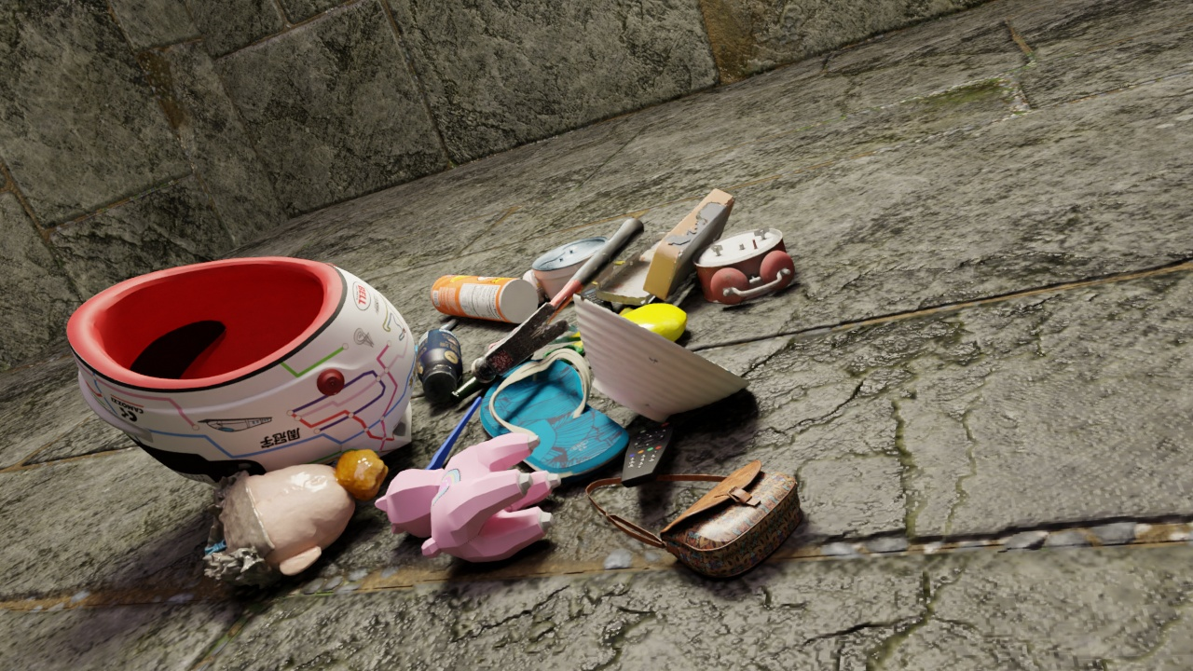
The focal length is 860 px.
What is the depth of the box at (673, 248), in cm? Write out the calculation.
Edge pixels: (605, 301), (734, 198)
Actual span across the view ≈ 21.3 cm
Apparent span = √((734 − 605)² + (301 − 198)²) = 165 px
Distance from the camera = focal length × actual span / apparent span = 860 × 21.3 / 165 = 111.0 cm
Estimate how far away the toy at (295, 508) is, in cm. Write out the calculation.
Edge pixels: (206, 574), (384, 463)
Actual span across the view ≈ 19.2 cm
Apparent span = √((384 − 206)² + (574 − 463)²) = 210 px
Distance from the camera = focal length × actual span / apparent span = 860 × 19.2 / 210 = 78.6 cm
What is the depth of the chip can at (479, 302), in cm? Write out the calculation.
Edge pixels: (431, 290), (538, 304)
Actual span across the view ≈ 15.9 cm
Apparent span = √((538 − 431)² + (304 − 290)²) = 108 px
Distance from the camera = focal length × actual span / apparent span = 860 × 15.9 / 108 = 126.6 cm
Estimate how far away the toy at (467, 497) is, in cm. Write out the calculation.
Edge pixels: (397, 532), (557, 475)
Actual span across the view ≈ 13.9 cm
Apparent span = √((557 − 397)² + (532 − 475)²) = 170 px
Distance from the camera = focal length × actual span / apparent span = 860 × 13.9 / 170 = 70.3 cm
